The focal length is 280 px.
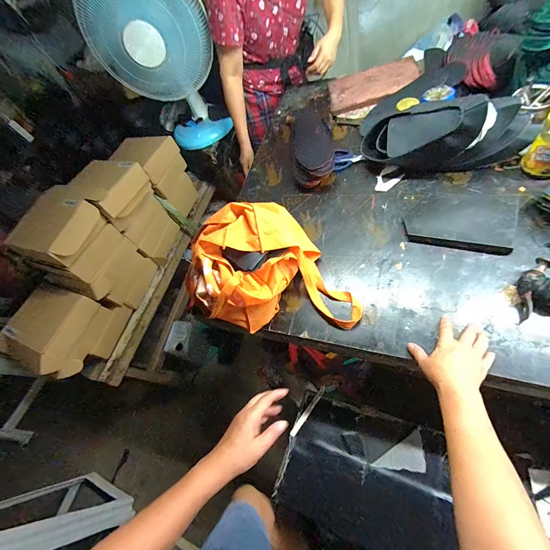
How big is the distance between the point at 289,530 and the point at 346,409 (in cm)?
31.3

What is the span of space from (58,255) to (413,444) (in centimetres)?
108.8

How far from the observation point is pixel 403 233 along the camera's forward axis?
661 mm

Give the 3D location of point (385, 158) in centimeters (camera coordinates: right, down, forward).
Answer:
(28.6, -30.1, 72.4)

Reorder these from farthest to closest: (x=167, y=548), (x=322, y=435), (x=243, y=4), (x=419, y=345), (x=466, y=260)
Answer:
(x=243, y=4)
(x=322, y=435)
(x=466, y=260)
(x=419, y=345)
(x=167, y=548)

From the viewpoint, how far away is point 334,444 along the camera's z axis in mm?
691

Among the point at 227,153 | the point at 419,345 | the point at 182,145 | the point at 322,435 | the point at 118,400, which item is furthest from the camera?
the point at 118,400

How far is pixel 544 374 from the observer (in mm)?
463

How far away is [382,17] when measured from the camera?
1.224m

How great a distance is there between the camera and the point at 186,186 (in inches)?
50.36

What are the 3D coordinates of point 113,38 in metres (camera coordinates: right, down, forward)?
(-0.536, -0.787, 0.930)

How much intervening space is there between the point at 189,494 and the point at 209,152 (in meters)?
1.198

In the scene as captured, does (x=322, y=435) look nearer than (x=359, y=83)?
Yes

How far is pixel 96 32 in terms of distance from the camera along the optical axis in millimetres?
915

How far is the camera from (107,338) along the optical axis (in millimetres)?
1025

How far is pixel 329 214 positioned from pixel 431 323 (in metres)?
0.370

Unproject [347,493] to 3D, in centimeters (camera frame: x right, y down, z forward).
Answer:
(16.8, 50.8, 65.1)

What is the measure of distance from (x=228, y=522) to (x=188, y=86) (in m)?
1.380

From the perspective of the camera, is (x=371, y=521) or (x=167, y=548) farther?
(x=371, y=521)

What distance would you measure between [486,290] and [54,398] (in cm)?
196.3

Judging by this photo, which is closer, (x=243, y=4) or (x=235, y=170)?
(x=243, y=4)

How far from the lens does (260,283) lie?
2.035 feet

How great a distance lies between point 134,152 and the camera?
103.4 centimetres
